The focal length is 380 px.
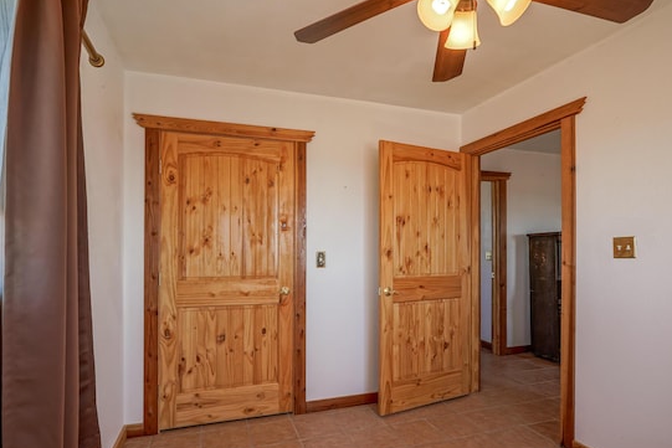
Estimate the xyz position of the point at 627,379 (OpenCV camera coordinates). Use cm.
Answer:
(151, 81, 193)

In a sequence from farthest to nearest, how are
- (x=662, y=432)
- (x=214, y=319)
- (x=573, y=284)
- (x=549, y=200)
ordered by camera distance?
(x=549, y=200), (x=214, y=319), (x=573, y=284), (x=662, y=432)

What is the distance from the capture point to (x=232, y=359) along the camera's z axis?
266cm

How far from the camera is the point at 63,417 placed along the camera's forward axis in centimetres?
106

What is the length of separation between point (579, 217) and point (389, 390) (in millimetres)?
1679

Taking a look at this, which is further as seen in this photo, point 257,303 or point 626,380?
point 257,303

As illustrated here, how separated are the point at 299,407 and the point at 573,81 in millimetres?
2800

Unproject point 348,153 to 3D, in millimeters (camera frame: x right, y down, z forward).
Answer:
(100, -547, 2989)

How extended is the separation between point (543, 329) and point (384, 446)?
2653mm

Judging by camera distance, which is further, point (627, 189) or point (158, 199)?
point (158, 199)

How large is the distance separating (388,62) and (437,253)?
4.66 ft

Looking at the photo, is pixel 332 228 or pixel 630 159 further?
pixel 332 228

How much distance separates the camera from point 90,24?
1.84 meters

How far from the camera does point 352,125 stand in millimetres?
3019

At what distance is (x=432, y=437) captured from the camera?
2397 mm

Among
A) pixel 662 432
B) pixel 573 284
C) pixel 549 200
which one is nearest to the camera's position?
pixel 662 432

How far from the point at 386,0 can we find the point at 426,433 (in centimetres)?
244

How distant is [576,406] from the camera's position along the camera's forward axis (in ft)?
7.19

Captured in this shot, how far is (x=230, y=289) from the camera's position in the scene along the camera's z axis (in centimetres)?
266

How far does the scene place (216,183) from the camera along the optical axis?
8.75 ft

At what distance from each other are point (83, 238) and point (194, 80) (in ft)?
5.48

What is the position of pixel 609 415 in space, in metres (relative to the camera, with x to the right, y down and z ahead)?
(1.48, 1.04, 2.02)

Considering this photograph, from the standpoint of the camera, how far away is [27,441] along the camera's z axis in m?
0.97
